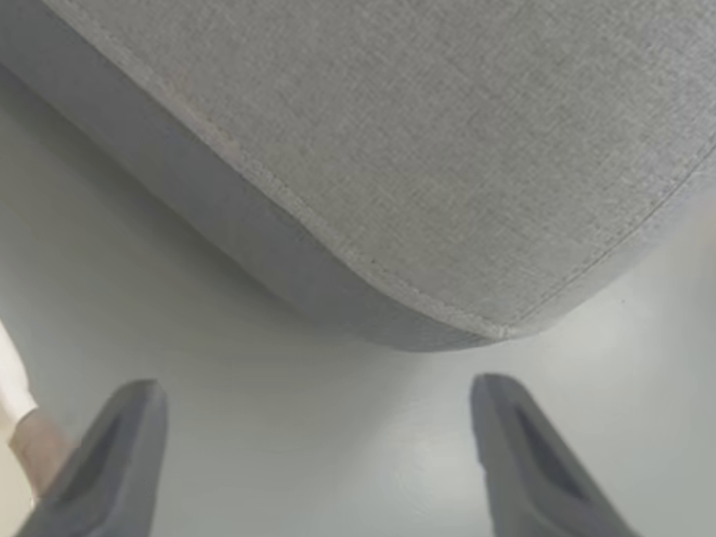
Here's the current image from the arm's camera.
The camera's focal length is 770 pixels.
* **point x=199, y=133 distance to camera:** 34 cm
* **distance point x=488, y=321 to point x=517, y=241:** 5 cm
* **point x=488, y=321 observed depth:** 35 cm
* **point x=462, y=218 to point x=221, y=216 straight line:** 12 cm
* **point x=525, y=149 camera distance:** 29 cm
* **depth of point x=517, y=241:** 31 cm
